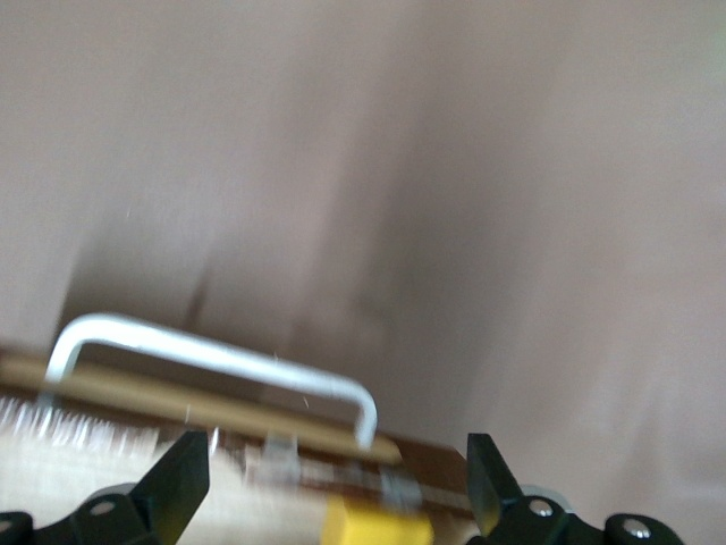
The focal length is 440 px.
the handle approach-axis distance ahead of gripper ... 3 inches
